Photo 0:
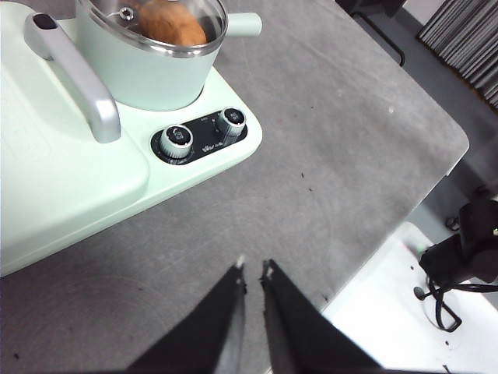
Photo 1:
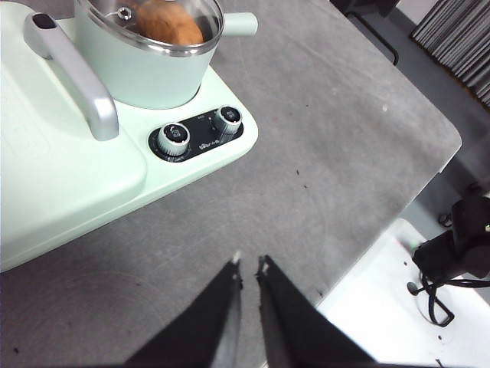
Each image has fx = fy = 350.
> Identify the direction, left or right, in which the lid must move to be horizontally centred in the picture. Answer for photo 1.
Right.
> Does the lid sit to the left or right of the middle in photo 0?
Left.
